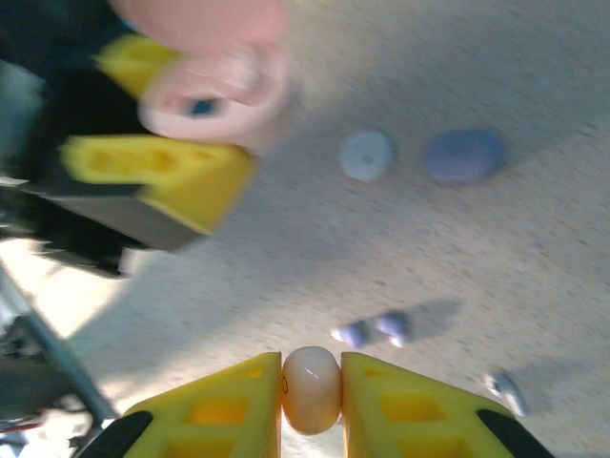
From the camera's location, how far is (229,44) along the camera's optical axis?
0.14m

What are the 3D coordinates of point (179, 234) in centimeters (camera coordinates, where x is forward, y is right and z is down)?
(15.2, -5.1, 0.1)

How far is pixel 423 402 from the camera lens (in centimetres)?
7.0

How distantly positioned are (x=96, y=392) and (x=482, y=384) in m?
0.38

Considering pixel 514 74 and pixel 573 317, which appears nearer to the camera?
pixel 573 317

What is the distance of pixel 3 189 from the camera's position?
141 millimetres

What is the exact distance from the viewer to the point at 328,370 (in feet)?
0.28

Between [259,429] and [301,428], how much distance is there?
0.03 metres

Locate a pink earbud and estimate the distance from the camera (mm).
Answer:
[213,95], 129 mm

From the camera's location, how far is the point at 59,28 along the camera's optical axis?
21.61 inches

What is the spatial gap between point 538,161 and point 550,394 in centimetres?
17.6

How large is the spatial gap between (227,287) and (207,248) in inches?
2.04

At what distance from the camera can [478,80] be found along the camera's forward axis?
1.108 feet

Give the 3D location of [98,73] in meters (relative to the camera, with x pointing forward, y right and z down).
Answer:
(0.154, -0.086, -0.066)

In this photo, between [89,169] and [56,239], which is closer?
[89,169]

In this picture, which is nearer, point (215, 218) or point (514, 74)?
point (215, 218)

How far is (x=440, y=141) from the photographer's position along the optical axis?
0.31 meters

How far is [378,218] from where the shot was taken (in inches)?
13.23
